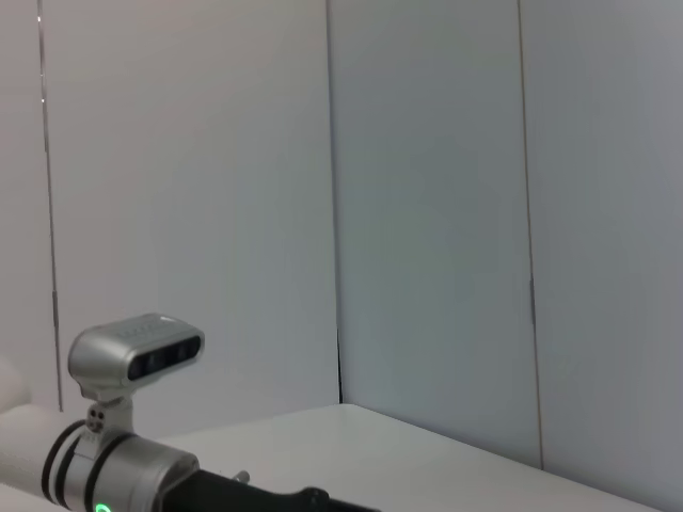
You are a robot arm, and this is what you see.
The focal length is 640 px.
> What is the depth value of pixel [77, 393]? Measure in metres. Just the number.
0.813
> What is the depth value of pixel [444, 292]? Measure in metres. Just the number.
0.824
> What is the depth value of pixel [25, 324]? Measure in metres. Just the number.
0.780
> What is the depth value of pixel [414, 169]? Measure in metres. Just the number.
0.857
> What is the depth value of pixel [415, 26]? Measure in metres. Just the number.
0.839
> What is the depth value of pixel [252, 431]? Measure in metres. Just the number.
0.891
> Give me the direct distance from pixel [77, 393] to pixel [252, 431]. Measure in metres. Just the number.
0.231
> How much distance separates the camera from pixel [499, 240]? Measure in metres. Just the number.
0.740
